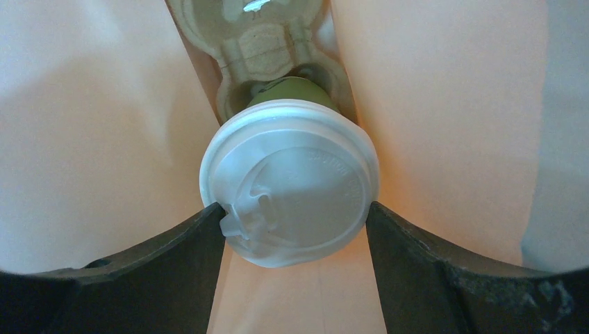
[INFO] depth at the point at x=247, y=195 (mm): 136
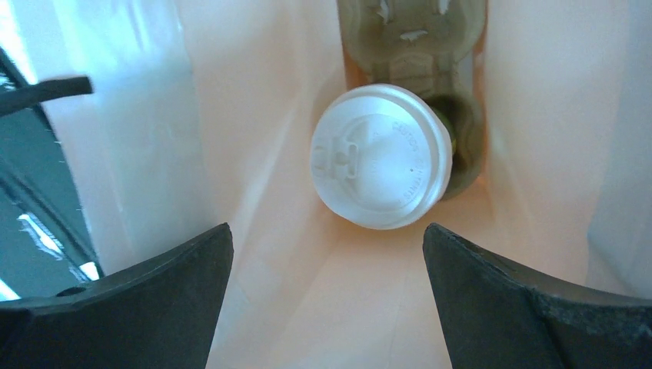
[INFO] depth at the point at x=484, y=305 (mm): 90
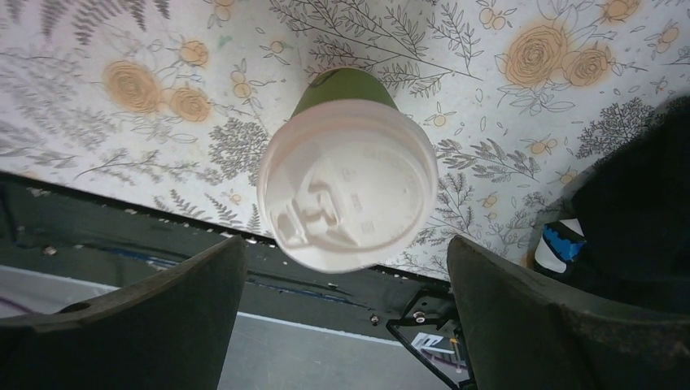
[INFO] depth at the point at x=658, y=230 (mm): 260
